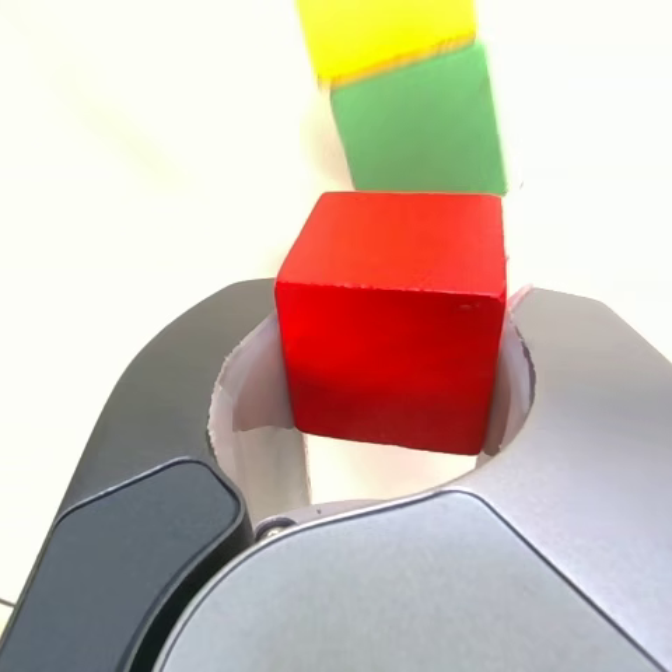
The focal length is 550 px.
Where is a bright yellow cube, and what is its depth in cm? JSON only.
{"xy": [385, 27], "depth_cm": 12.7}
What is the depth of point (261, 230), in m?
0.208
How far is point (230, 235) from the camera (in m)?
0.212
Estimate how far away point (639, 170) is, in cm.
17.2
